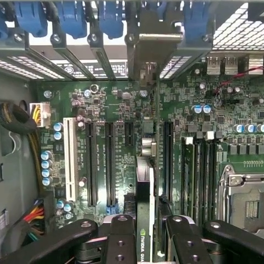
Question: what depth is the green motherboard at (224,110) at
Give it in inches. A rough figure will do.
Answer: 9 inches

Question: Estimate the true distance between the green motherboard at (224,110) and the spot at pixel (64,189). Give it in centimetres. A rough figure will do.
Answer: 19 centimetres

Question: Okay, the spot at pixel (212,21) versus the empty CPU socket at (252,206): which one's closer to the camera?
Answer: the spot at pixel (212,21)

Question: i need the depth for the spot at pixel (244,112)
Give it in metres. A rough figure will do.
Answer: 0.23 metres

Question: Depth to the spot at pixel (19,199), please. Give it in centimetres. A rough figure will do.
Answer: 20 centimetres

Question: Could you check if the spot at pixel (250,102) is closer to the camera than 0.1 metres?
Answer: nope

